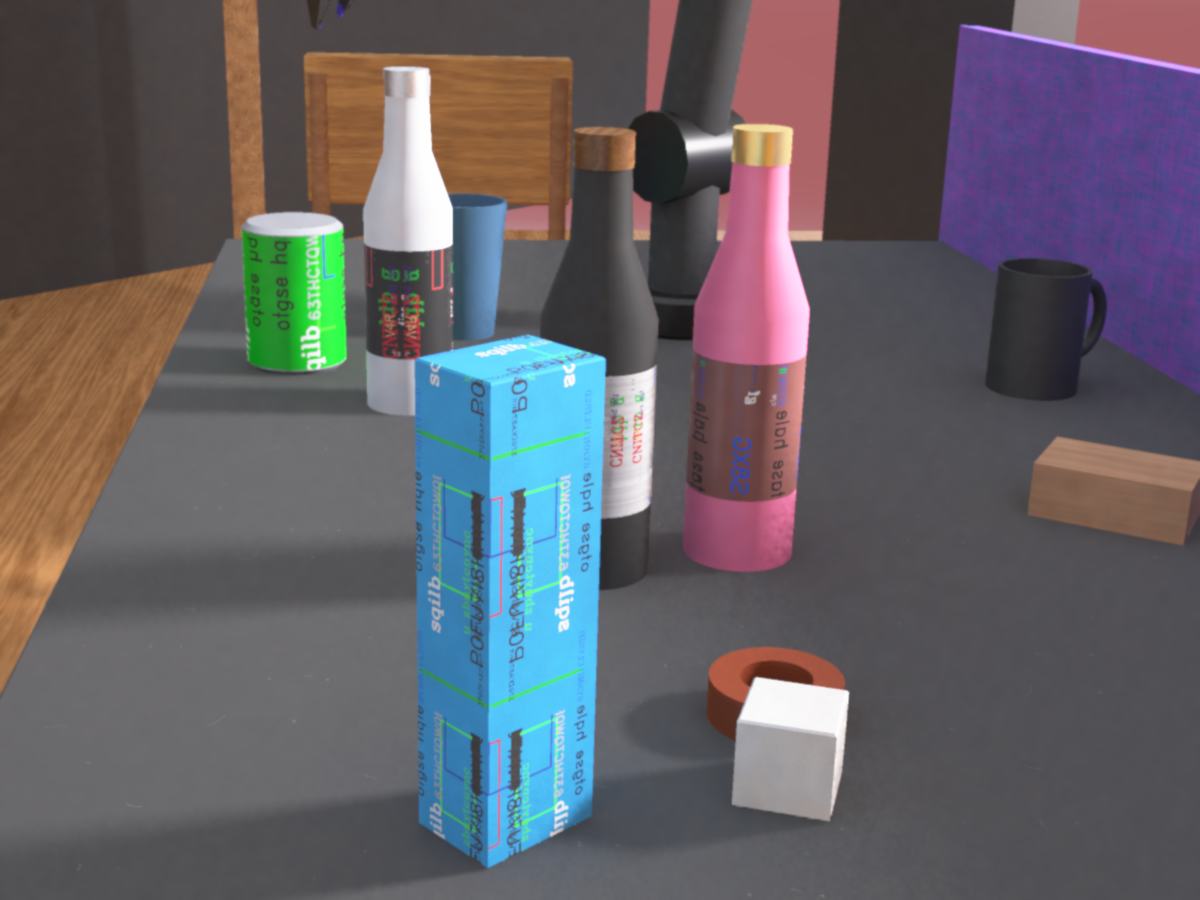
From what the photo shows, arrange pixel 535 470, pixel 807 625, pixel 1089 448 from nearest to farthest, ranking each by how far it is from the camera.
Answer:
pixel 535 470 → pixel 807 625 → pixel 1089 448

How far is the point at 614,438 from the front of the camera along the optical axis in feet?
2.573

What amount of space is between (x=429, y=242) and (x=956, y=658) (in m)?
0.478

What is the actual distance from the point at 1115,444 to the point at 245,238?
2.080 feet

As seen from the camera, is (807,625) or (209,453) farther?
(209,453)

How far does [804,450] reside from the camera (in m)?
1.035

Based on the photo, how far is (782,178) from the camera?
0.791 m

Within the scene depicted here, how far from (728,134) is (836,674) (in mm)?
687

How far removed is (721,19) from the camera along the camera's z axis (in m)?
1.215

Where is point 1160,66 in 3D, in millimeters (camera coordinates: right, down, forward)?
(444, -304, 1241)

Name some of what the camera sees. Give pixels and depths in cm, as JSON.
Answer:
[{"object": "mug", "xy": [1042, 327], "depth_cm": 114.2}, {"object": "bottle", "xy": [406, 249], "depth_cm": 104.5}]

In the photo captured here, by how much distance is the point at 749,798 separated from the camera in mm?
612

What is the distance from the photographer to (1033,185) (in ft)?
4.889

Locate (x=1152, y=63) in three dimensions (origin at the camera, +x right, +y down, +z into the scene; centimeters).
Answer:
(44.5, -31.1, 126.1)

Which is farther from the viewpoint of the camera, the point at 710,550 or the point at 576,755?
the point at 710,550

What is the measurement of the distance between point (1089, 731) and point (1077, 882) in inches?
4.75

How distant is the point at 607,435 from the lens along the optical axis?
78.3cm

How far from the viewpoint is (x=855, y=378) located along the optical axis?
1202 mm
